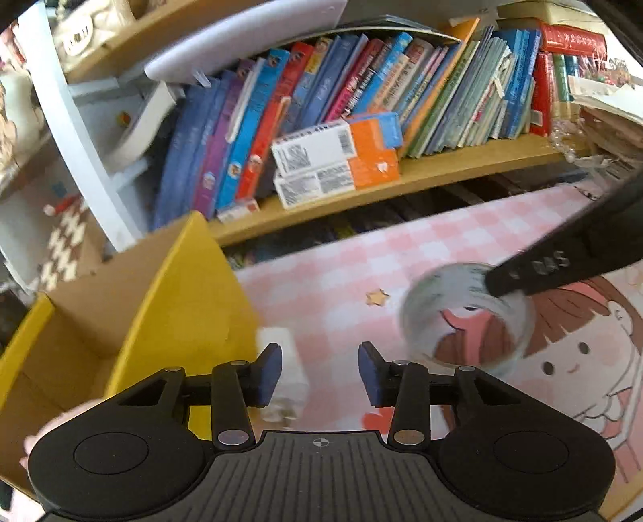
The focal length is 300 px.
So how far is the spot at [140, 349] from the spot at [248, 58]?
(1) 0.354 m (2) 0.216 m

1

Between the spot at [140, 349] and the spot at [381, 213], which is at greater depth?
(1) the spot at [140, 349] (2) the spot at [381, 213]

2

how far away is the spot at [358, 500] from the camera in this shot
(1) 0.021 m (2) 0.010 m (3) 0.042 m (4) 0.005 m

3

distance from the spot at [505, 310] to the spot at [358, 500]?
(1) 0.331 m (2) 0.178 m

2

